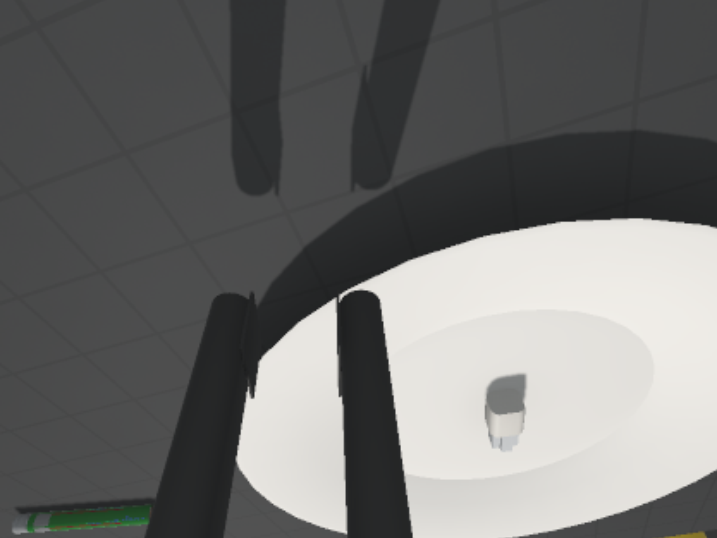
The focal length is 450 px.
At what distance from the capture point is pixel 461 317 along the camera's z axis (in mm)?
166

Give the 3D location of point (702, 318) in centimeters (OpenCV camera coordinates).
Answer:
(12.3, 1.8, 16.8)

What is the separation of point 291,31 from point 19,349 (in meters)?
0.158

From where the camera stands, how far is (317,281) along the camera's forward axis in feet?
0.512

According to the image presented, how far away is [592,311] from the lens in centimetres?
17.1

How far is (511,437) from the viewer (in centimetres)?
20.6

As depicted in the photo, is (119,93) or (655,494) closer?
(119,93)

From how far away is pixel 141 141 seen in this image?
0.118 m

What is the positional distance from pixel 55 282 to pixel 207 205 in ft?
0.209

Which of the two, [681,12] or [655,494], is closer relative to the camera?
[681,12]

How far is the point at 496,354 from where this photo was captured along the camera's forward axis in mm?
185

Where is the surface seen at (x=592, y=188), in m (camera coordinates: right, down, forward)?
(0.071, -0.025, 0.140)

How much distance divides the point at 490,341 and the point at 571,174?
7.1 cm

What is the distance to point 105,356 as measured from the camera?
173mm

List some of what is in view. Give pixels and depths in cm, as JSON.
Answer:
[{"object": "plug", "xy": [504, 418], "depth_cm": 19.4}, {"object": "plate", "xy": [557, 327], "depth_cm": 17.6}, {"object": "pen", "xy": [81, 519], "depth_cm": 25.3}]

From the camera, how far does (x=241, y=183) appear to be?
12.8 cm

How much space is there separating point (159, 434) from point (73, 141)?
5.95 inches
